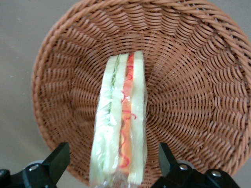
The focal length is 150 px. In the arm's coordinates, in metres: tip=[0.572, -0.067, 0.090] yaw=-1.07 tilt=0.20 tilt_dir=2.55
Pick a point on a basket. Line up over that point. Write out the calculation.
Basket: pixel (196, 78)
Going straight down, the gripper lands at: (115, 144)
Offset right in the image ≈ 0.096 m
Offset up in the image ≈ 0.061 m
Image right, in the arm's axes = (cos(yaw), sin(yaw)) = (cos(-1.07), sin(-1.07)) = (0.480, -0.877)
Image up, in the arm's axes = (-sin(yaw), cos(yaw)) = (0.877, 0.480)
Move = offset right · image right + offset up · image up = 0.096 · (0.480, -0.877) + 0.061 · (0.877, 0.480) = (0.100, -0.055) m
Target = tip + move = (0.572, -0.067) + (0.100, -0.055) = (0.672, -0.122) m
Length of the move = √(0.100² + (-0.055)²) = 0.114 m
Already lined up (within 0.02 m)? 0.114 ≥ 0.02, so no
